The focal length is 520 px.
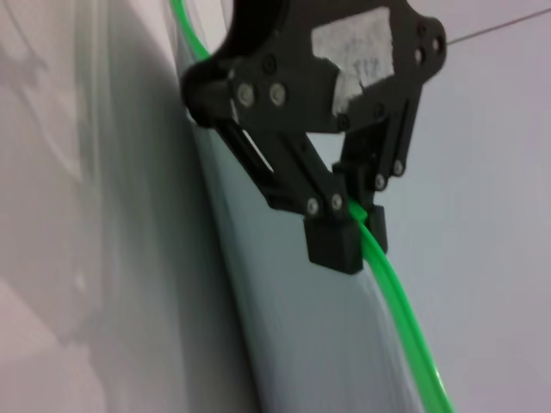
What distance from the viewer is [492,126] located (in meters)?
0.48

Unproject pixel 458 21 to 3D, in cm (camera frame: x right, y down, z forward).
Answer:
(17.6, -18.6, 52.3)

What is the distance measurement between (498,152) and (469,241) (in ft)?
0.29

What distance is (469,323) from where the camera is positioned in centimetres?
42.3

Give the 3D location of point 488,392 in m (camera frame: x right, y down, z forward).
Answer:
(0.161, 0.144, 0.408)

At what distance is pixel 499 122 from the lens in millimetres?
476

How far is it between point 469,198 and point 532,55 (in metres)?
0.16

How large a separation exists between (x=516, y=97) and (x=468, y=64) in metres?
0.06

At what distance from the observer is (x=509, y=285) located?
1.388 feet

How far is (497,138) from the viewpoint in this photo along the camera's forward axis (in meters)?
0.47

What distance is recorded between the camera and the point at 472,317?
0.42m

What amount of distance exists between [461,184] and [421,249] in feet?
0.23

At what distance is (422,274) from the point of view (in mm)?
447

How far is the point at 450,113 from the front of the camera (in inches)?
19.26
